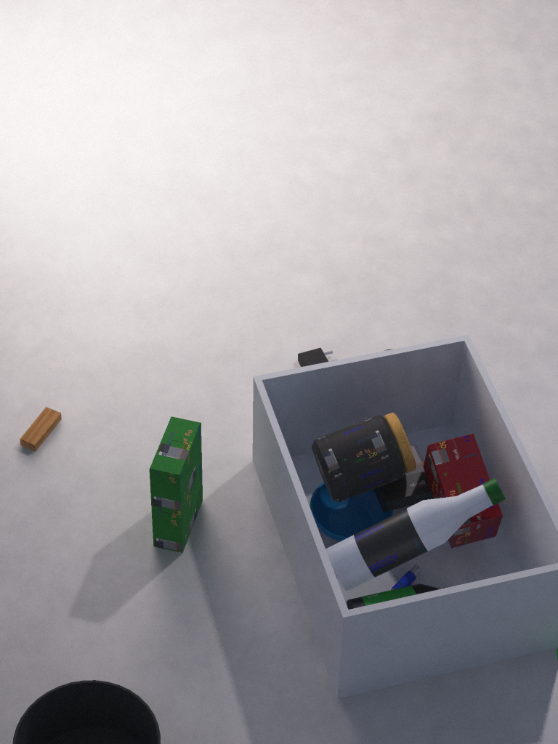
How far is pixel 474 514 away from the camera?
2289 mm

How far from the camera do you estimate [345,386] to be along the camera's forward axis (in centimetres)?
244.5

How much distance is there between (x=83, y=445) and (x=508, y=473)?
0.593 m

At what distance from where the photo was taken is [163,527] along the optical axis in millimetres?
2376

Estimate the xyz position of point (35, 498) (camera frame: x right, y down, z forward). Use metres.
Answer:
(-0.328, 0.170, 2.466)

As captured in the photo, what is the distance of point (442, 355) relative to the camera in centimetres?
245.5

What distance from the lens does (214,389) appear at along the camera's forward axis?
2608 mm

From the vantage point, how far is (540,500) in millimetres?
2267

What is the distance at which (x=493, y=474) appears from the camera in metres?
2.432

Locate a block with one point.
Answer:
(41, 429)

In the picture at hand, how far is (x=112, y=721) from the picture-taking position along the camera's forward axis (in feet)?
7.236

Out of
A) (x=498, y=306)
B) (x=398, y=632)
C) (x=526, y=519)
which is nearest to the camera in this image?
(x=398, y=632)

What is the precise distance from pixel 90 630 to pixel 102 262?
2.235 feet

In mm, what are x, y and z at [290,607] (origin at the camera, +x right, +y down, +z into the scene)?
(15, 303, 2349)

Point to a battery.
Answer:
(408, 577)

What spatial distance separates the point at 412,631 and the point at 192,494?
14.59 inches

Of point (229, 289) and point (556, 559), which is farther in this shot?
point (229, 289)

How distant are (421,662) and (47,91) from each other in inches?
51.12

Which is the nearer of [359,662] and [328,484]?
[359,662]
